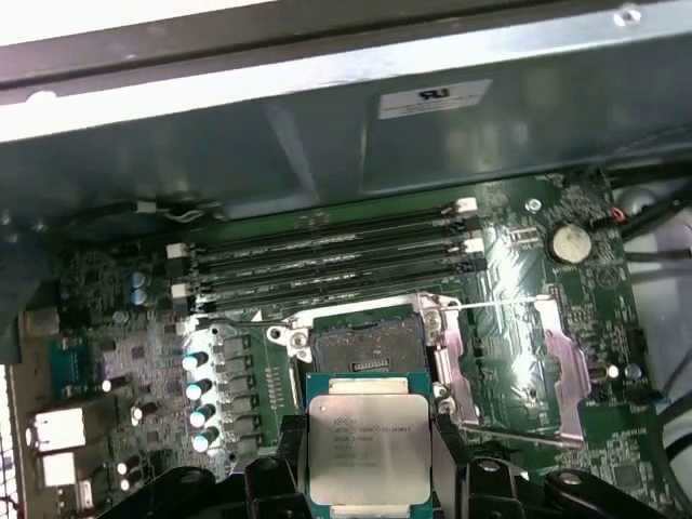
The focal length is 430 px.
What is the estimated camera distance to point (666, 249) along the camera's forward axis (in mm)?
243

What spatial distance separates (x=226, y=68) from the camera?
0.270ft

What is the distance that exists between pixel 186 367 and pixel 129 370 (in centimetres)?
3.5

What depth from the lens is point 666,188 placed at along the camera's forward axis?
24.4cm

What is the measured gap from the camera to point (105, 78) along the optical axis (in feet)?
0.271

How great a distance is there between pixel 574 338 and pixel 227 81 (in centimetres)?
21.5

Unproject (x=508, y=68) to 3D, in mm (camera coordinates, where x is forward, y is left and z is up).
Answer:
(87, -34, 40)

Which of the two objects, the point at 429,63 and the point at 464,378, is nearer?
the point at 429,63

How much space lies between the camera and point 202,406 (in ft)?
0.733

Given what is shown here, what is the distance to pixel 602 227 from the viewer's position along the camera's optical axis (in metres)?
0.227

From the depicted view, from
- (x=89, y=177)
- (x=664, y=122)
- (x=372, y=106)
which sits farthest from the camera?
(x=664, y=122)

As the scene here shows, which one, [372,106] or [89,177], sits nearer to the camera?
[372,106]

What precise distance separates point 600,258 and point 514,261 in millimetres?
46

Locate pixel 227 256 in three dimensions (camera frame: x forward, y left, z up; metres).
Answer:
(0.228, 0.062, 0.004)

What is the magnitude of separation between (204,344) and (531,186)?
19.4cm

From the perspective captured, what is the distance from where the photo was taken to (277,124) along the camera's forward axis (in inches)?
4.87

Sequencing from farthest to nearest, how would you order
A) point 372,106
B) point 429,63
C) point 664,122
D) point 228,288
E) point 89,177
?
point 228,288, point 664,122, point 89,177, point 372,106, point 429,63

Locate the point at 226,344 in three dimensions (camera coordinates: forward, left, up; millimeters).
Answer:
(222, 61, -42)

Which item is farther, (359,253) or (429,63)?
(359,253)

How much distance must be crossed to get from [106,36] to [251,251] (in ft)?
0.496

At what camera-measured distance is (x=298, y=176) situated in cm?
17.7

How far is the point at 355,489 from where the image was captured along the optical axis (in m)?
0.149

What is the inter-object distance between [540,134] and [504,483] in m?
0.132
